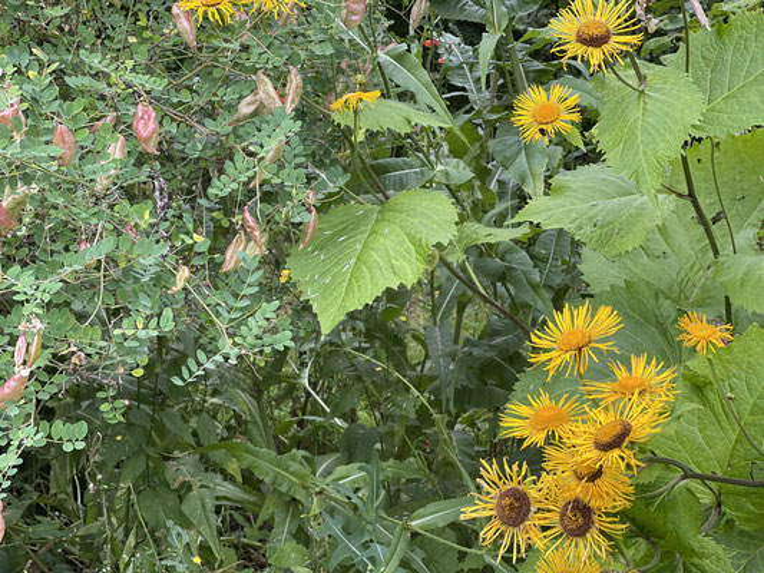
The pink seed pod at pixel [146, 128] is at a depth of 1.31 m.
The camera is separated from the green leaf at pixel [370, 251] by 1.34 m.
In this image, the depth of the yellow flower cluster at pixel [579, 443] is roughly 1.06 m.
Measured from the camera, the surface at [651, 343] is 1.40 m away.
